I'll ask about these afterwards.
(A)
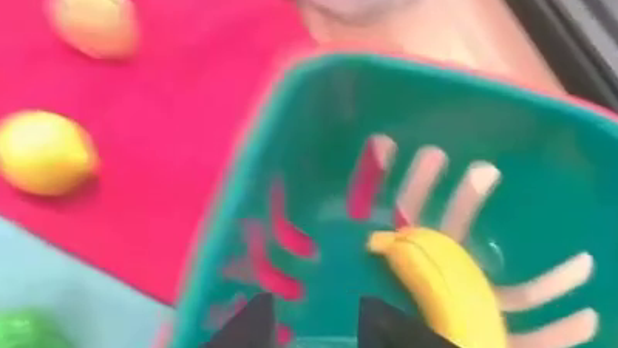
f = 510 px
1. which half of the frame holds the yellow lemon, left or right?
Left.
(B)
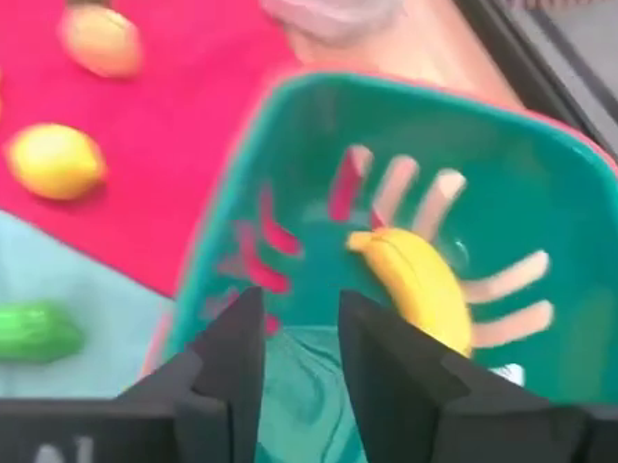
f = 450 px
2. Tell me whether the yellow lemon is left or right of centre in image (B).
Left.
